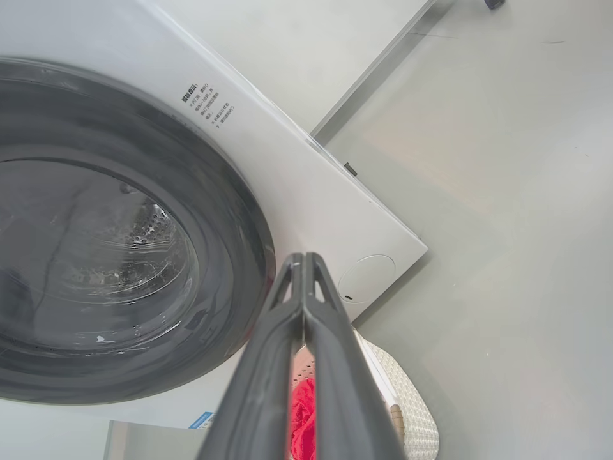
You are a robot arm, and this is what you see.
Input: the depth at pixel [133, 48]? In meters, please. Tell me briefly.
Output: That's 0.312 m.
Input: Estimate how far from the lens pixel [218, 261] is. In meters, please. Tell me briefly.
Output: 0.426 m, roughly.
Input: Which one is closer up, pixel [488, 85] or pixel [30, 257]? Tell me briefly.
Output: That's pixel [30, 257].
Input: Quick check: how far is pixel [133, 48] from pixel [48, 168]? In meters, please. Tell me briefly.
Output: Approximately 0.153 m.
